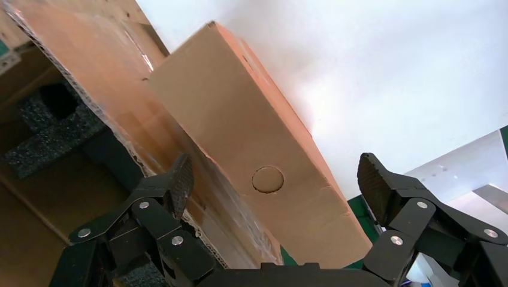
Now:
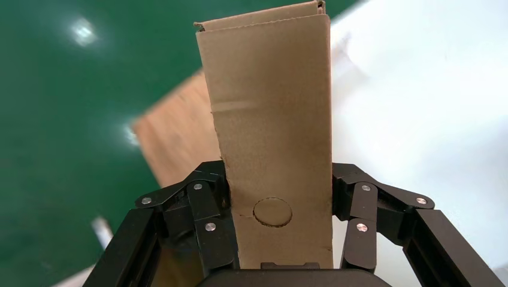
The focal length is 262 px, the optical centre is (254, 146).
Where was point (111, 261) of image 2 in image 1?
on the gripper
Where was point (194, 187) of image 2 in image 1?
on the gripper
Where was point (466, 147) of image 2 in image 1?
out of view
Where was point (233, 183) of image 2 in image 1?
moved
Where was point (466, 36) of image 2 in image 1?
out of view
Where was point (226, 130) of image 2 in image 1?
moved
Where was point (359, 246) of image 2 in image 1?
on the gripper
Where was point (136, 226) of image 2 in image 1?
on the gripper
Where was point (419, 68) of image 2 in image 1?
out of view
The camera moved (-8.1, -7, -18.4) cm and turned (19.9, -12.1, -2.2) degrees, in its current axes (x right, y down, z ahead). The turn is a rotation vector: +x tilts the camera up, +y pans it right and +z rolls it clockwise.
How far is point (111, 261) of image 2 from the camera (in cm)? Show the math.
Same point in image 1: it moves with the camera, so can't triangulate
Depth by eye ≈ 8.2 cm
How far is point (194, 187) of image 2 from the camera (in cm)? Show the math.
Same point in image 1: it moves with the camera, so can't triangulate
Depth by eye ≈ 12.1 cm
